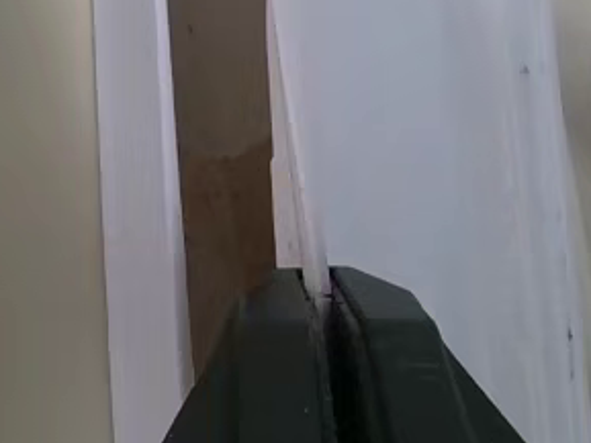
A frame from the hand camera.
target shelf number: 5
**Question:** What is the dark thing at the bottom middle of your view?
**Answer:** The gripper's black fingers

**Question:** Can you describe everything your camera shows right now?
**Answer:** Black gripper fingers reach up from the bottom and meet around the edge of a large white panel that fills much of the right side. To the left of it are a brown strip and a white vertical strip that looks like a frame. A plain beige surface runs down the far left.

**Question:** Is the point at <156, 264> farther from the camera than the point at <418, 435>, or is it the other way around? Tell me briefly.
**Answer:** I think the point at <156, 264>.

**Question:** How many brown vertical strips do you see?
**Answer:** One

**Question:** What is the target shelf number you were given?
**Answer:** 5

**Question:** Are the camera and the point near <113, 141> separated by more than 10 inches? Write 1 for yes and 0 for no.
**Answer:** 0

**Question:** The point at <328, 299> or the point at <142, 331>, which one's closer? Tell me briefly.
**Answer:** the point at <328, 299>

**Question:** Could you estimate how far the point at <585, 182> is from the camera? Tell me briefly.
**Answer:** It's 9.8 inches away.

